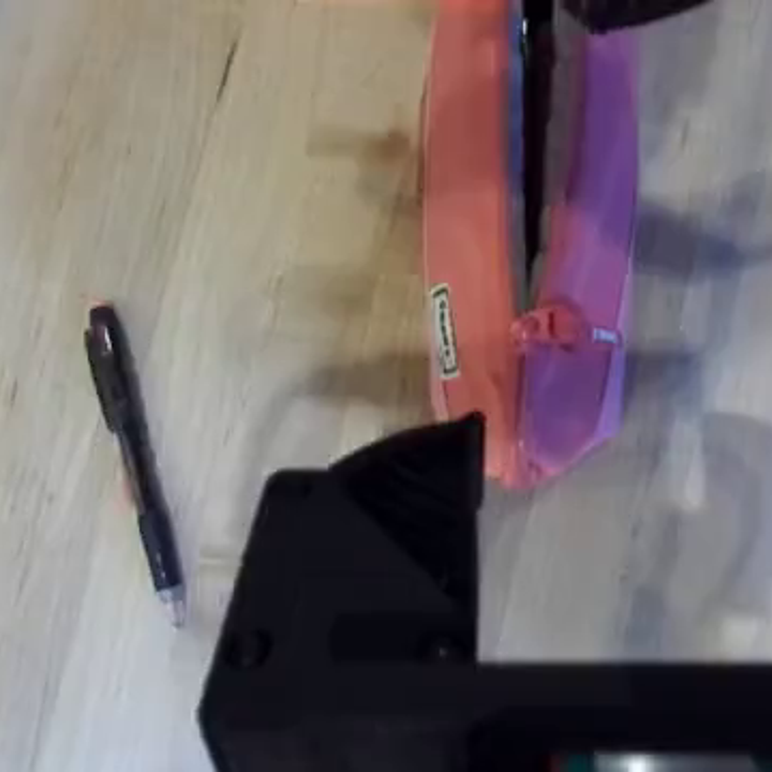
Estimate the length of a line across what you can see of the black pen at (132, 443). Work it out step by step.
Actual size: about 14.5 cm
Edge pixels: (95, 305), (181, 623)
Size in the image = sqrt((181 - 95)^2 + (623 - 305)^2) = 329 px
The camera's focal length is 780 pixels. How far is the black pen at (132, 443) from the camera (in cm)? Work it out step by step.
Depth = focal length * actual size / size in the image = 780 * 14.5 / 329 = 34.4 cm
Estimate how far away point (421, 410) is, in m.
0.347
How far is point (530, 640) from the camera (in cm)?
33.9
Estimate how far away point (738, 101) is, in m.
0.356
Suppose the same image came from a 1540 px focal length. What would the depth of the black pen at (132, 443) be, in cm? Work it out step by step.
Depth = focal length * actual size / size in the image = 1540 * 14.5 / 329 = 67.9 cm
